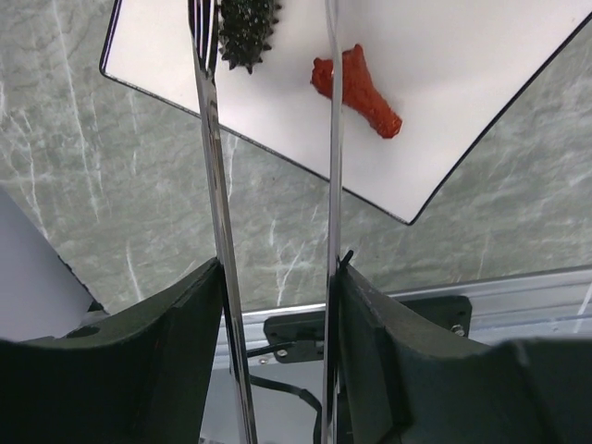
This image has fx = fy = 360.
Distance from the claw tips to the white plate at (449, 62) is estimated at 15.2 cm.
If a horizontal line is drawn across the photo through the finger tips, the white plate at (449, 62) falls above it.
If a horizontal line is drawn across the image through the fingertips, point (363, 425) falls below it.
